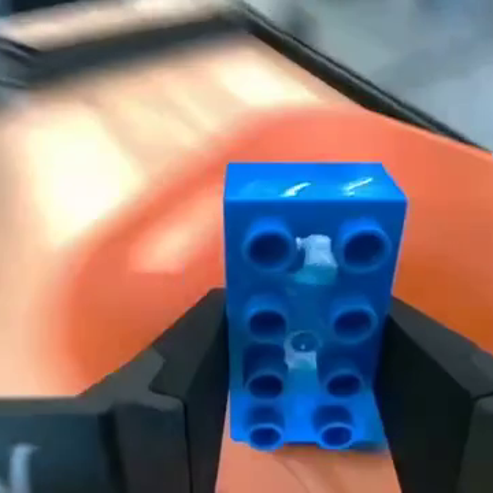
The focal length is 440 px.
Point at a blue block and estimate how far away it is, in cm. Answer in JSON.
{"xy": [312, 301], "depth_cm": 8.4}
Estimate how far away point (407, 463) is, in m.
0.077
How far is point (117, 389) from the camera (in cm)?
6.2
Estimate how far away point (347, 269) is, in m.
0.077
